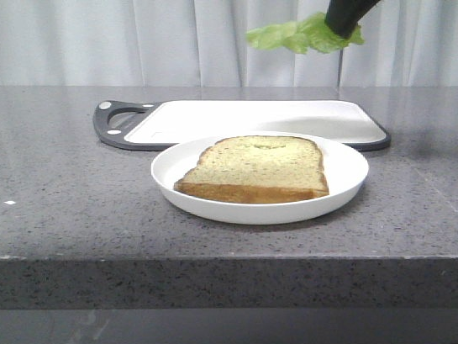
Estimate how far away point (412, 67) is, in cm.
83.7
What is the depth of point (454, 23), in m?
0.84
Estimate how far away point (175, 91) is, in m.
0.85
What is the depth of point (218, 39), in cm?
80.0
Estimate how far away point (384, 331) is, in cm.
30.9
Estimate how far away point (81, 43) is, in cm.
82.8
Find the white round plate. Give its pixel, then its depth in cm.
(347, 172), 37.7 cm
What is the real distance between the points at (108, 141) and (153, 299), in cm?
26.6
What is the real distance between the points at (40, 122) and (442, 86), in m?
0.85
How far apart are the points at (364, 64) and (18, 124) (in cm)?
73.0
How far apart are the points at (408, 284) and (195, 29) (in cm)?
70.6
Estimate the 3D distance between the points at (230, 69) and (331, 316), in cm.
64.2
